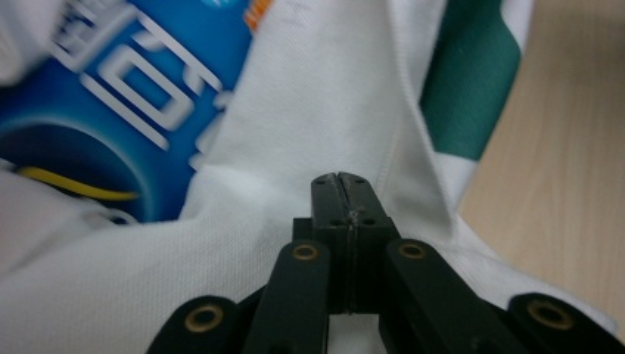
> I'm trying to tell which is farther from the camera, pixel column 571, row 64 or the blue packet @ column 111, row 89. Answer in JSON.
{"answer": "pixel column 571, row 64"}
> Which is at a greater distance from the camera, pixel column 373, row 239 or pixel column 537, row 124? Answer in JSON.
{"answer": "pixel column 537, row 124"}
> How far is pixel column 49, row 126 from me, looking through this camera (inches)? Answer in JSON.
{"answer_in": 4.6}
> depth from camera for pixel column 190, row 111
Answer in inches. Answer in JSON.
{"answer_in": 4.9}
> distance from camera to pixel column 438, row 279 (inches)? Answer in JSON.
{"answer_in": 2.4}
